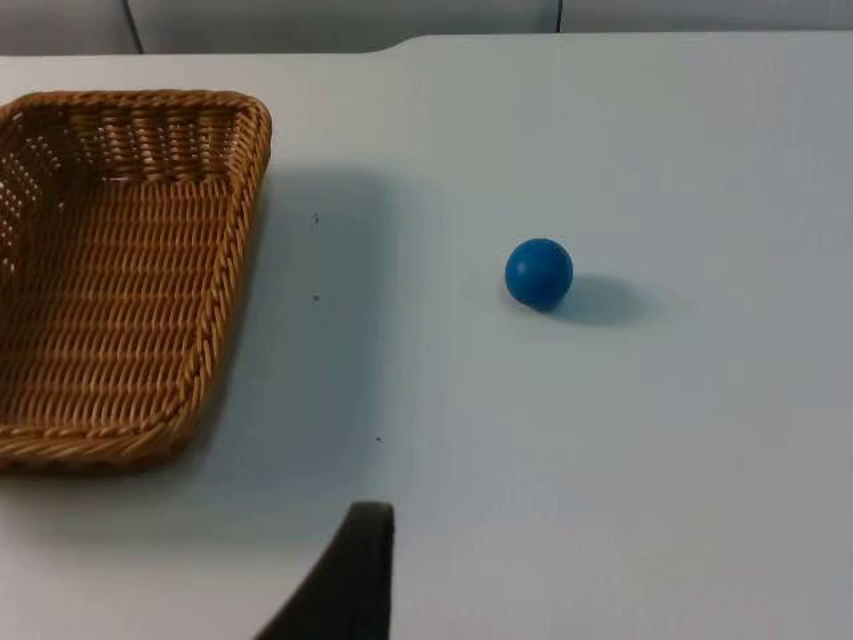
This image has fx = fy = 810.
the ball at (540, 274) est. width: 4.1cm
